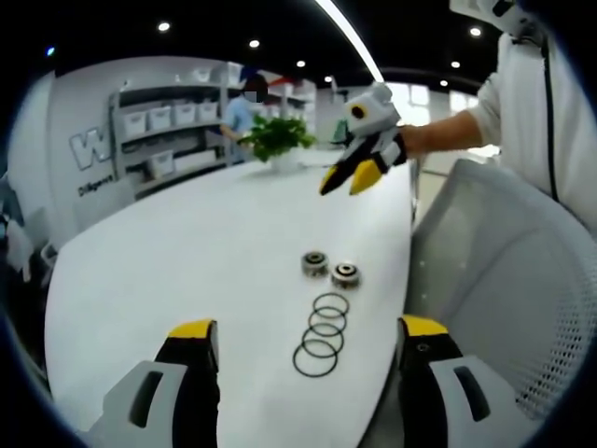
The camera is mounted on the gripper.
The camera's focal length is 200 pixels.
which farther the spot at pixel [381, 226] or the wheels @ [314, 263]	The spot at pixel [381, 226].
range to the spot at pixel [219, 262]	319 mm.
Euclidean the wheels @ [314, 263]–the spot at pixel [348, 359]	146 mm.
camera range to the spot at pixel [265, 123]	876 mm.
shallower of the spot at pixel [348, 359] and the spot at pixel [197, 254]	The spot at pixel [348, 359].
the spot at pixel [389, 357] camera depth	159 mm.
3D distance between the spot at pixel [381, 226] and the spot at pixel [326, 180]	202 mm.
